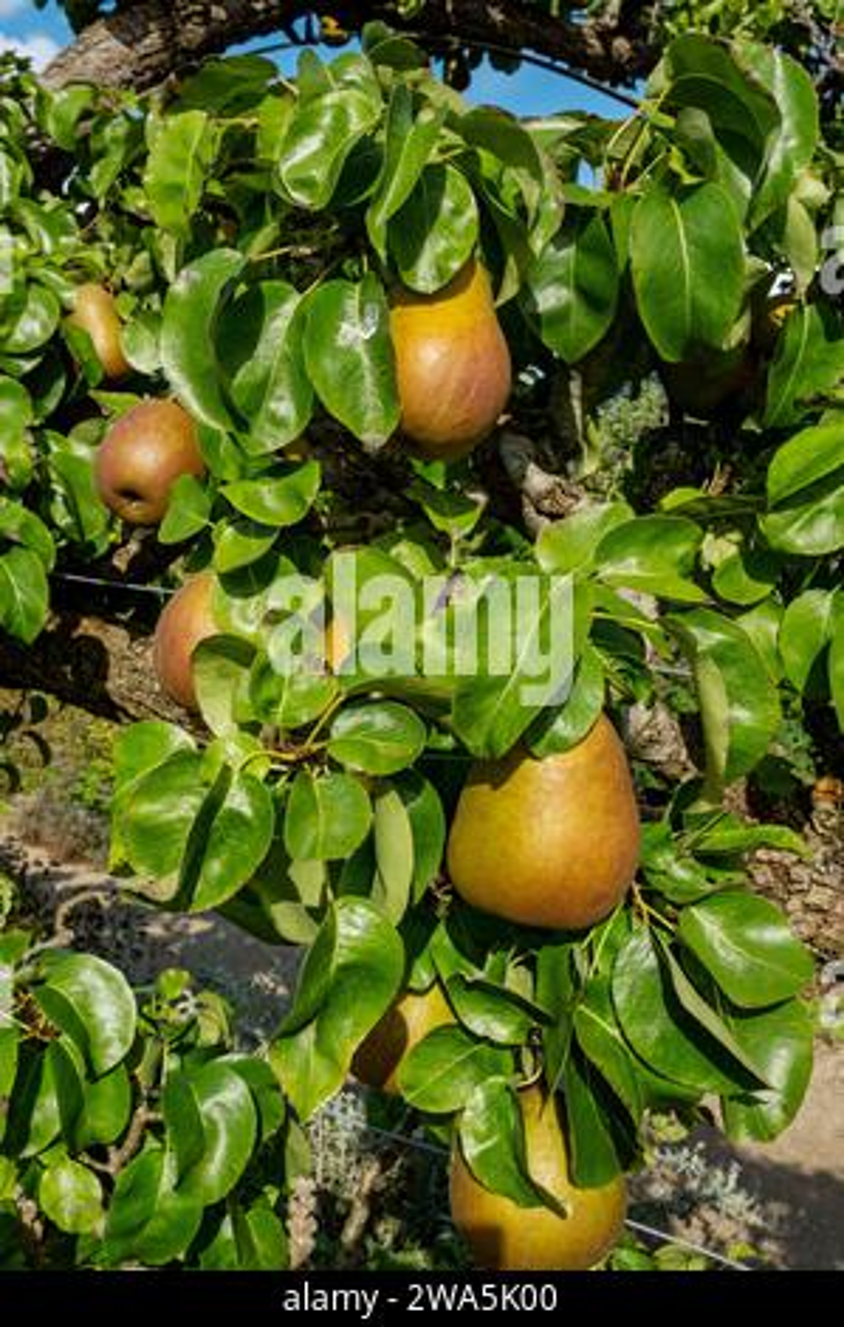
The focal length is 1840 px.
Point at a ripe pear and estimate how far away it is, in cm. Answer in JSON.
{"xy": [549, 834], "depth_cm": 68.3}
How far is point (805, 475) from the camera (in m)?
0.74
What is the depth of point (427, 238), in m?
0.74
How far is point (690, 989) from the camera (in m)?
0.71
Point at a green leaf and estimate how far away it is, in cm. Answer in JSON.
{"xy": [337, 1000], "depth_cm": 68.5}
